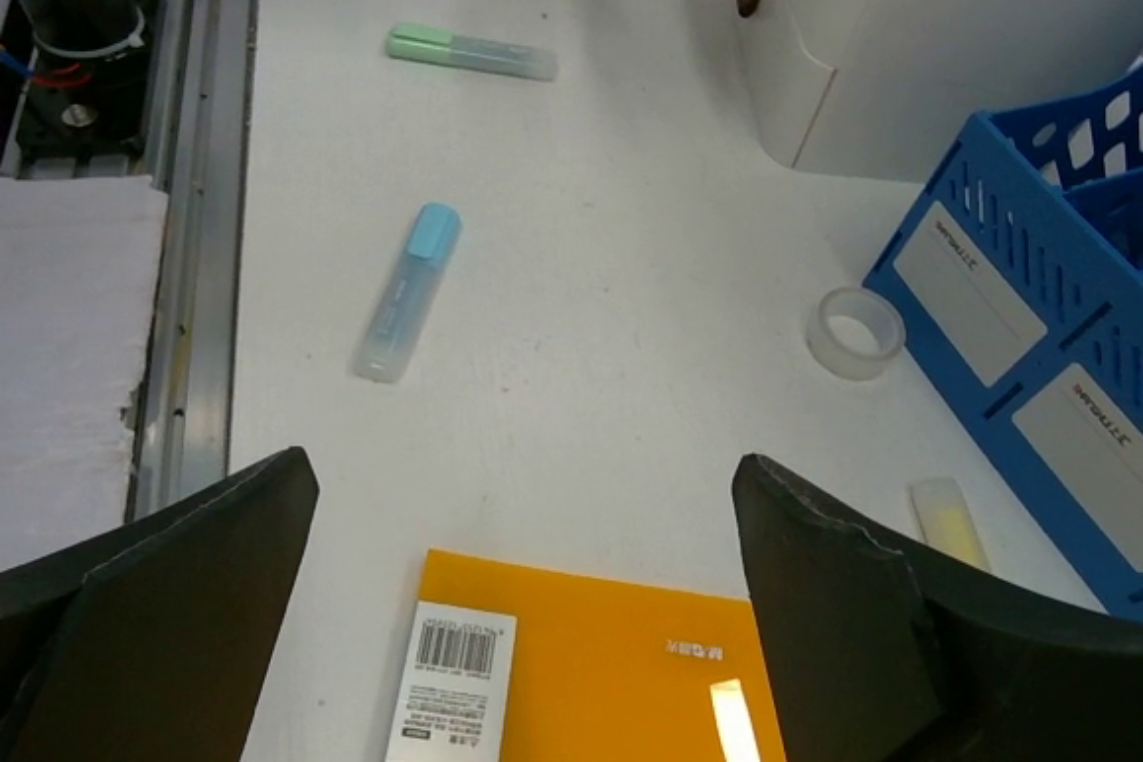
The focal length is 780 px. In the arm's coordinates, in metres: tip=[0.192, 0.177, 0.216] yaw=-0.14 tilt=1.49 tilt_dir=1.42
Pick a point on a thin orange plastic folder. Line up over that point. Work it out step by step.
Thin orange plastic folder: pixel (640, 725)
Spot straight below the gripper: (480, 700)
Offset right in the image ≈ 0.065 m
Offset up in the image ≈ -0.006 m
Image right, in the arm's axes = (cos(yaw), sin(yaw)) = (cos(-0.14), sin(-0.14)) = (0.990, -0.140)
Image up, in the arm's axes = (-sin(yaw), cos(yaw)) = (0.140, 0.990)
Move = offset right · image right + offset up · image up = 0.065 · (0.990, -0.140) + (-0.006) · (0.140, 0.990) = (0.064, -0.015) m
New position = tip + move = (0.192, 0.177) + (0.064, -0.015) = (0.256, 0.162) m
Distance to move = √(0.064² + (-0.015)²) = 0.066 m
Lined up to begin with (within 0.02 m)? 0.066 ≥ 0.02, so no
